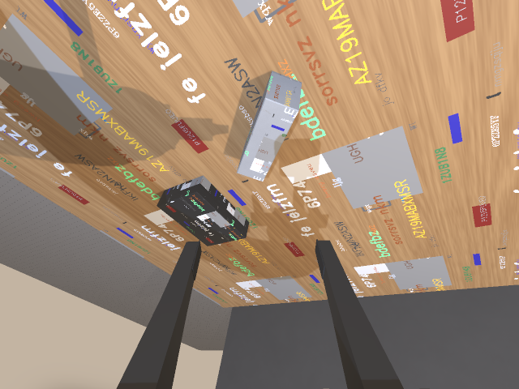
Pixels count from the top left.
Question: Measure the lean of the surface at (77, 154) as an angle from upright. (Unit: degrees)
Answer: 90

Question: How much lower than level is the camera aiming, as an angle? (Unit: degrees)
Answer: 40

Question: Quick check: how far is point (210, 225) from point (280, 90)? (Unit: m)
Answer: 0.235

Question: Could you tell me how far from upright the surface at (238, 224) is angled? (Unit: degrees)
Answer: 1

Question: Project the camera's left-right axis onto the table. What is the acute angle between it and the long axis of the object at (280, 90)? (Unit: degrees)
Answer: 72

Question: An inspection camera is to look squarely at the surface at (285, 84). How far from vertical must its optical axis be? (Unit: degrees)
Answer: 90

